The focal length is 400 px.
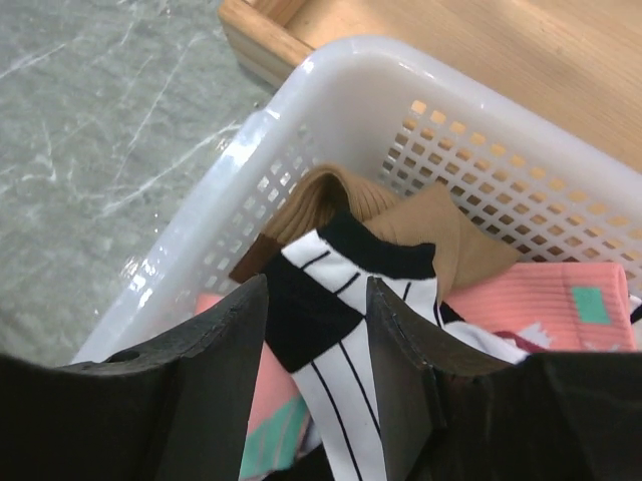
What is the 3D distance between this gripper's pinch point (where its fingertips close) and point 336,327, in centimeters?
4.4

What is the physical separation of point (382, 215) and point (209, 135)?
15.0 centimetres

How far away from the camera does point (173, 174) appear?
0.275m

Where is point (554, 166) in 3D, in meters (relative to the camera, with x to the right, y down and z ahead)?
(0.098, -0.031, 0.170)

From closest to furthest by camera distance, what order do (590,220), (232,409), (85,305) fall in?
(232,409)
(590,220)
(85,305)

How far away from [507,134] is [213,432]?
15.9 centimetres

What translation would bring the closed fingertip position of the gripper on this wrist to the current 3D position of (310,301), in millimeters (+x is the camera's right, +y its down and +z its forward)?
(-3, 11, 34)

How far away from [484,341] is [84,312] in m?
0.251

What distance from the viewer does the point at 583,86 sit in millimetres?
275

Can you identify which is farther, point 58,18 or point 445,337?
point 58,18

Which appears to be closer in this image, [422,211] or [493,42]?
[422,211]

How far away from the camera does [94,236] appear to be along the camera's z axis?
27.0 cm

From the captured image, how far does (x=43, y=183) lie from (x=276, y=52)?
19.0 cm

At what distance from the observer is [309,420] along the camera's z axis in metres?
0.204

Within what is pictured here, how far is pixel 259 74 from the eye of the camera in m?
0.279

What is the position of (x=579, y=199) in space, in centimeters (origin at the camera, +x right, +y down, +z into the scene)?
(11.5, -1.8, 17.9)

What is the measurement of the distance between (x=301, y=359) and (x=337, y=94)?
0.124m

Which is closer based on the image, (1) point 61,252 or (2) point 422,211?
(2) point 422,211

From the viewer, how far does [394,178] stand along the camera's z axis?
0.241m

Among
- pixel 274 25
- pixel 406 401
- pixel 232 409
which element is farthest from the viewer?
pixel 274 25

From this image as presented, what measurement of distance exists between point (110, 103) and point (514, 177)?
0.273m

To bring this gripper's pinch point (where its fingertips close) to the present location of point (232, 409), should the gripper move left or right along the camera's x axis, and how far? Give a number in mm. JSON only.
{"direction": "left", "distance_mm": 19}

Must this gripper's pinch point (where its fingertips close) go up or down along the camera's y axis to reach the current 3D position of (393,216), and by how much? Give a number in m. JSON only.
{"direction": "up", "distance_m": 0.029}

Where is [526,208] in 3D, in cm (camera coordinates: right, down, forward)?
(10.3, -1.5, 20.4)

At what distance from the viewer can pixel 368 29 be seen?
0.282 meters

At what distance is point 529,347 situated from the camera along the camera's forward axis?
21.9 cm

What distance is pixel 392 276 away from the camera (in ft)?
0.609
